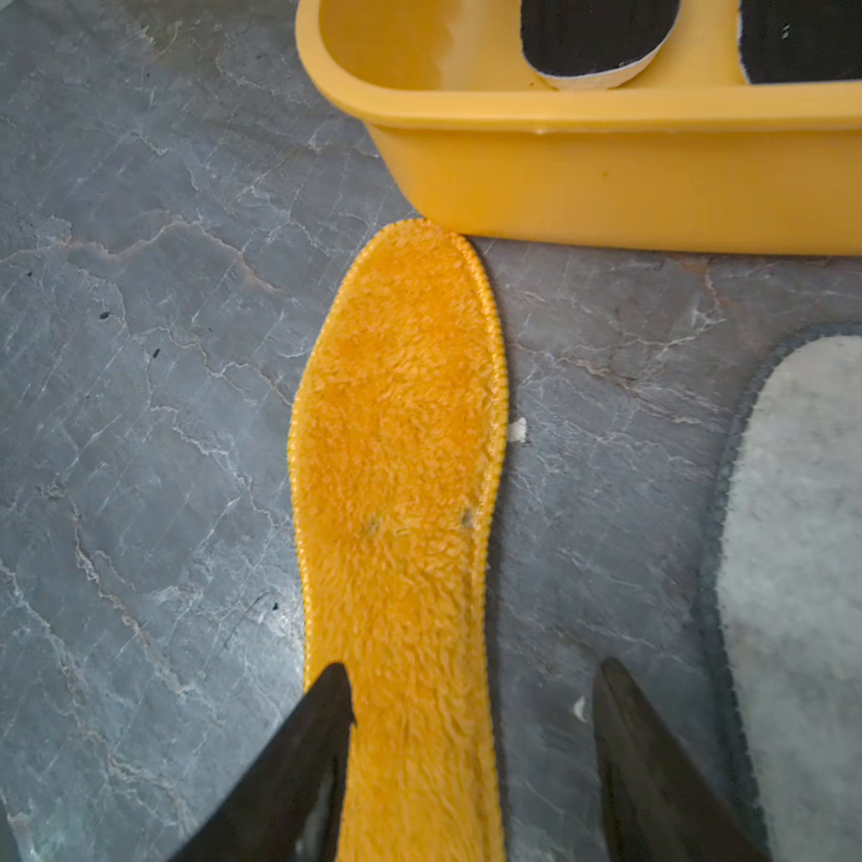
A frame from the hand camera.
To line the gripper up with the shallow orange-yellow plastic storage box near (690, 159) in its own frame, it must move 9 cm up.
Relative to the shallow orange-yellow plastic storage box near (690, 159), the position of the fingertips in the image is lower.
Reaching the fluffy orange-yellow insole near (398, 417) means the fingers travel 2 cm left, 1 cm up and 9 cm forward.
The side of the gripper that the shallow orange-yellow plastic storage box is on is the right.
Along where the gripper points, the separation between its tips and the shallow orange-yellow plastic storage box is 8 cm.
